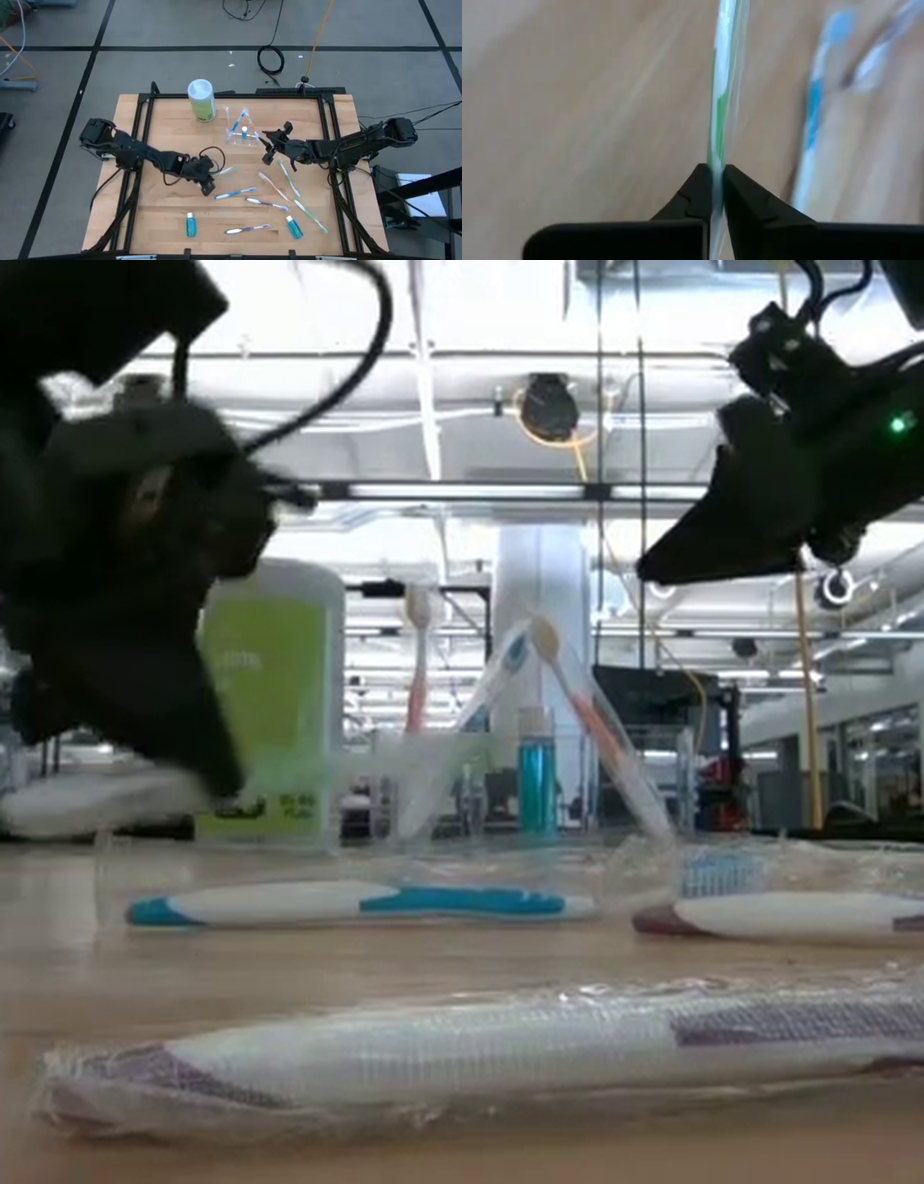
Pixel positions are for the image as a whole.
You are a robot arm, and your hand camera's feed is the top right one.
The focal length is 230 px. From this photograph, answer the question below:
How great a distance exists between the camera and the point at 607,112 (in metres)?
0.127

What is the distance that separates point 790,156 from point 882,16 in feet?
0.637

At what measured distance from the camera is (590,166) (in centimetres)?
12.0

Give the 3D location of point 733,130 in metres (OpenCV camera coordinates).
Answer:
(0.025, -0.002, 0.152)

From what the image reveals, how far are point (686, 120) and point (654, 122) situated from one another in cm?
1.9

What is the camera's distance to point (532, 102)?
11.6 centimetres

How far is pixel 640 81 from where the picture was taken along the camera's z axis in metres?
0.136

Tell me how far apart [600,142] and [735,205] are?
0.080m

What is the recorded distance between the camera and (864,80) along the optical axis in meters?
0.206

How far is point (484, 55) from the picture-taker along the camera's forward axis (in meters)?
0.112

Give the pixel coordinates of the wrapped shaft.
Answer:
(716, 177)

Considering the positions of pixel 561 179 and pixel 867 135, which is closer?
pixel 561 179

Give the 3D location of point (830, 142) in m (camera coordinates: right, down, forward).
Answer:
(0.105, 0.008, 0.179)

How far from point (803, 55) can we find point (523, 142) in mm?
197

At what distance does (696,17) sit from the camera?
0.517 feet

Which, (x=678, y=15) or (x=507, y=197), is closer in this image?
(x=507, y=197)

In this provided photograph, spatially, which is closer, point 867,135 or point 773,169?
point 773,169

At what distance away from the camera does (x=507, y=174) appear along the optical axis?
107 millimetres
